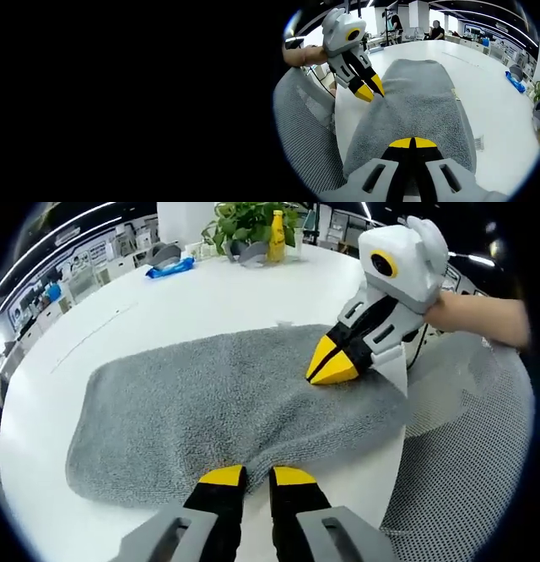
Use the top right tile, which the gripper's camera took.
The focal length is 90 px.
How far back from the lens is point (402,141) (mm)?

~95 millimetres

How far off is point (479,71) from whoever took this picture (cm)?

~28.7 centimetres

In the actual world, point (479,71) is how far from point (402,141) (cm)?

~40.2 centimetres

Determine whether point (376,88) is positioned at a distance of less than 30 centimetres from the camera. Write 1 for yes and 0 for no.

1

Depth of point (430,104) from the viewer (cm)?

~16.9 centimetres

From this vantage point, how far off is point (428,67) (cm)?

~29.2 centimetres

